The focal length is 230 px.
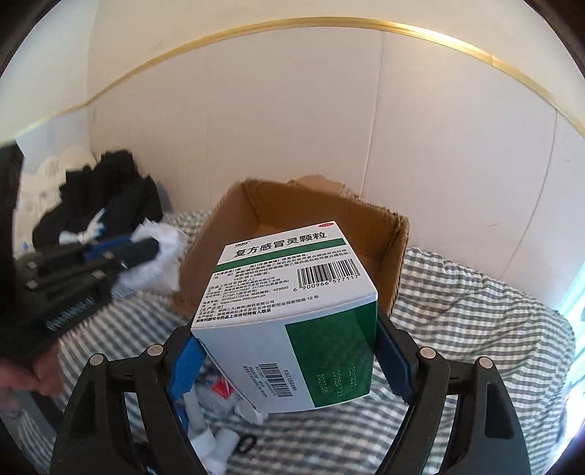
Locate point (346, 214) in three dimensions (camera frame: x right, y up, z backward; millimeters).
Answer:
(84, 48, -338)

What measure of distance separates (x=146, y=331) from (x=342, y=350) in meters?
0.352

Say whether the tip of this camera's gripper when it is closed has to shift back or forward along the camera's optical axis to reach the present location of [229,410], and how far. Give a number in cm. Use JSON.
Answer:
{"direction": "forward", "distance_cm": 12.3}

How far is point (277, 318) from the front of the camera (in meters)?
0.077

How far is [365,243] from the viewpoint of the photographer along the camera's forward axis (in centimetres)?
35.9

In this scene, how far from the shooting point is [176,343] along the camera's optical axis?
7.3 cm

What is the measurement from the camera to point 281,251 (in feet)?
0.411

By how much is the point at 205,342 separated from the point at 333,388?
0.225ft

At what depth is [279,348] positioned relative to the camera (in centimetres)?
8.3

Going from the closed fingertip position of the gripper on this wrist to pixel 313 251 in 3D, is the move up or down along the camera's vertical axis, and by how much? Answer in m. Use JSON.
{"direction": "up", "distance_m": 0.034}

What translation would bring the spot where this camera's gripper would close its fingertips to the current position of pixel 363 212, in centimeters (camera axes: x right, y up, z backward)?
(10.6, 8.6, -19.3)

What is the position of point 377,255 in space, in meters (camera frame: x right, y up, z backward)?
(0.143, -0.016, -0.361)

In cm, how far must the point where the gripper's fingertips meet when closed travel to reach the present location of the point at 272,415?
24.9

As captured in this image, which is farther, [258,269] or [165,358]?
[258,269]

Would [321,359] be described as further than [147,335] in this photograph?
No

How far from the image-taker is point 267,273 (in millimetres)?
105

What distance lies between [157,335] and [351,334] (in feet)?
1.145

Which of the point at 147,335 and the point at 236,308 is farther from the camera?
the point at 147,335

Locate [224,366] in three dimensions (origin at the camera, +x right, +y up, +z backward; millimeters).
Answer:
(-31, -56, -90)

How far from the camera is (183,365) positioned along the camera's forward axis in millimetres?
67

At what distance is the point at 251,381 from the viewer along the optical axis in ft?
0.313

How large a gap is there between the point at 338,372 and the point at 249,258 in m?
0.078

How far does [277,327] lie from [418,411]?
5.6cm

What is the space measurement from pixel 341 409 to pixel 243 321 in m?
0.266

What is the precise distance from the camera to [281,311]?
7.9 cm

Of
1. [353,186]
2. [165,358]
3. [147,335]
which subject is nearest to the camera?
[165,358]

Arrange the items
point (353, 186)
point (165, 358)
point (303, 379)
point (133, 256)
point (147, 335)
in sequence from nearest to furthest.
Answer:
point (165, 358)
point (303, 379)
point (133, 256)
point (147, 335)
point (353, 186)
